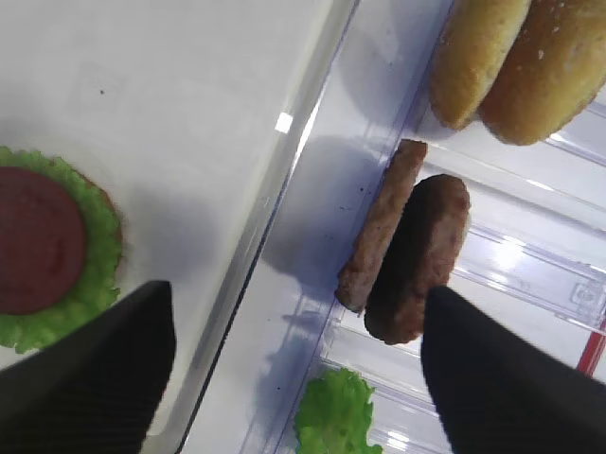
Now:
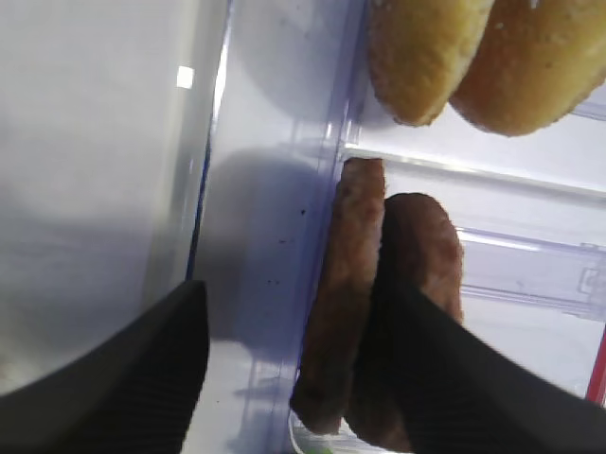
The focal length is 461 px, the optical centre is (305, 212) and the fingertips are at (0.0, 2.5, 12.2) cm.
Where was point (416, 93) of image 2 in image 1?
[456, 99]
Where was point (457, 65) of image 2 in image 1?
[484, 83]
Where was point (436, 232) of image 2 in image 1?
[457, 190]
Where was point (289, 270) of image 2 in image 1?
[342, 231]
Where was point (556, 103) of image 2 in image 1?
[549, 122]
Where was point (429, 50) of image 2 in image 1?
[468, 71]
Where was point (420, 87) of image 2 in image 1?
[460, 96]
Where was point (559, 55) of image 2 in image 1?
[552, 89]
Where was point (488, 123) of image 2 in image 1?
[504, 132]
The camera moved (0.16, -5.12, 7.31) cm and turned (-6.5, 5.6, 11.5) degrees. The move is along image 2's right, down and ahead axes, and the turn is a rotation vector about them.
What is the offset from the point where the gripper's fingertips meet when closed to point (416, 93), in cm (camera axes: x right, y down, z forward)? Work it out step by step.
Match in image 1: (456, 99)
Lens distortion: small
Corrected for the turn = (456, 99) rotated by (6.5, -5.6, -11.5) degrees = (382, 21)
Shift in y = 21 - 93 = -72 px
Pixels from centre = 21 - 212 = -191 px
Depth = (focal length * move down - pixels from centre * move ahead) / shift = (461 * (-5.12) - (-191) * 7.31) / (-72) = (-2360.32 - (-1396.21)) / (-72) = -964.11 / (-72) = 13.4 cm
Right of the camera = (x - centre x) * depth / focal length = (416 - 305) * 13.4 / 461 = 3.2 cm
Down from the camera = (y - centre y) * depth / focal length = (93 - 212) * 13.4 / 461 = -3.5 cm
Offset = (right, down, depth) - fingertips = (3.2, -3.5, 13.4) - (0.0, 2.5, 12.2) = (3.2, -6.0, 1.2) cm
Between the fingers? no
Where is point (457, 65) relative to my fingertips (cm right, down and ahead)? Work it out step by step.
Match in image 1: (484, 83)
Lens distortion: small
Corrected for the turn = (484, 83) rotated by (6.5, -5.6, -11.5) degrees = (406, 0)
Shift in y = 0 - 65 = -65 px
Pixels from centre = 0 - 212 = -212 px
Depth = (focal length * move down - pixels from centre * move ahead) / shift = (461 * (-5.12) - (-212) * 7.31) / (-65) = (-2360.32 - (-1549.72)) / (-65) = -810.6 / (-65) = 12.5 cm
Right of the camera = (x - centre x) * depth / focal length = (457 - 305) * 12.5 / 461 = 4.1 cm
Down from the camera = (y - centre y) * depth / focal length = (65 - 212) * 12.5 / 461 = -4.0 cm
Offset = (right, down, depth) - fingertips = (4.1, -4.0, 12.5) - (0.0, 2.5, 12.2) = (4.1, -6.5, 0.3) cm
Between the fingers? no
